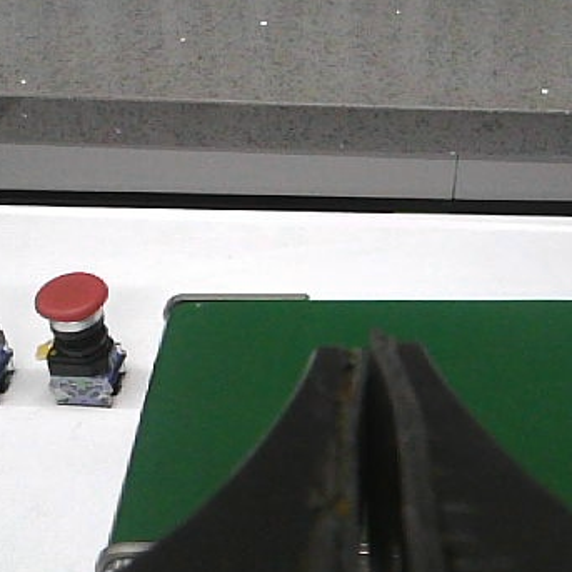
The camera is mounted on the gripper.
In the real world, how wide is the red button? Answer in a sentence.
In reality, the red button is 4 centimetres wide.
